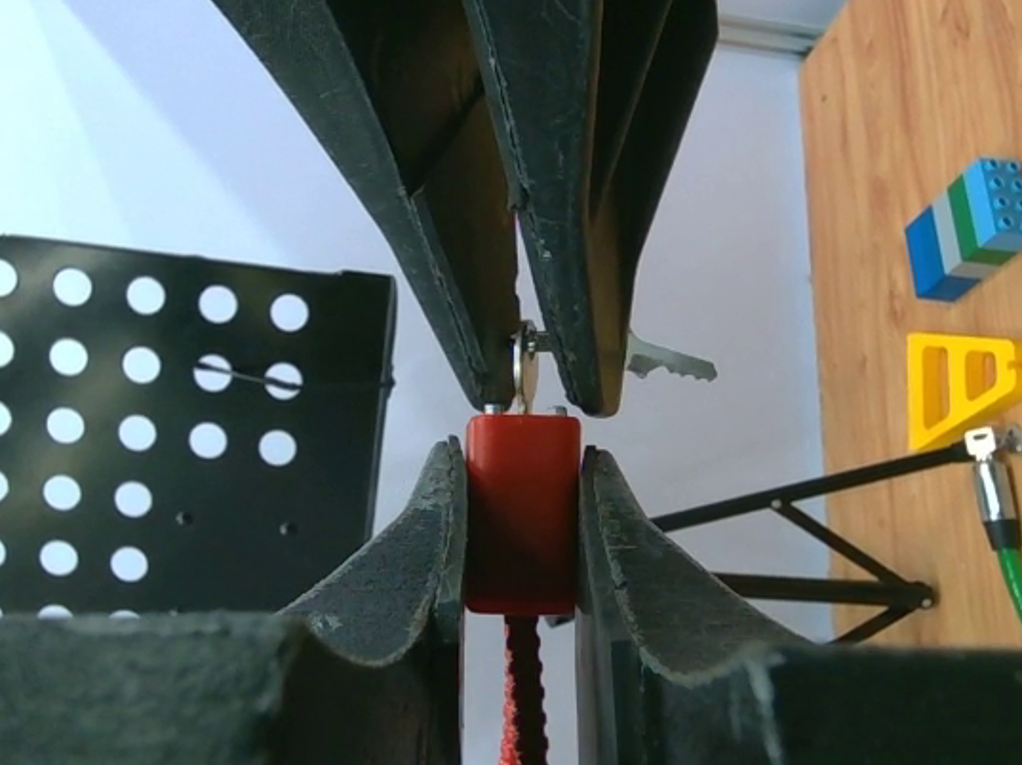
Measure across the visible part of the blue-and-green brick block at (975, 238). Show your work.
True size: about 6.7 cm
Endpoints: (942, 194), (997, 267)
Size in pixels = sqrt((997 - 942)^2 + (267 - 194)^2) = 91 px
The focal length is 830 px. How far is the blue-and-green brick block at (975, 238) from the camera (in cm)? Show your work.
Distance = focal length * true size / size in pixels = 830 * 6.7 / 91 = 61.1 cm
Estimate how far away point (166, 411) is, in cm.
50.5
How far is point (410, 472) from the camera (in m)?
0.80
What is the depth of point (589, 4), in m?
0.10
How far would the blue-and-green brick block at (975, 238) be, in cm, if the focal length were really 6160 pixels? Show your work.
Distance = focal length * true size / size in pixels = 6160 * 6.7 / 91 = 453.5 cm
